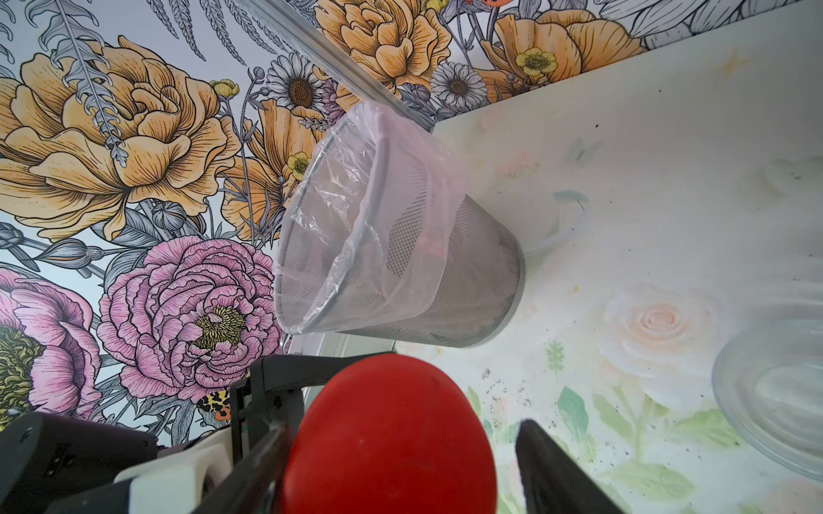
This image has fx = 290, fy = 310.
**Question:** How far are the fingers' ends from the plastic liner at x=400, y=249?
A: 8.7 cm
B: 18.0 cm
**Answer:** B

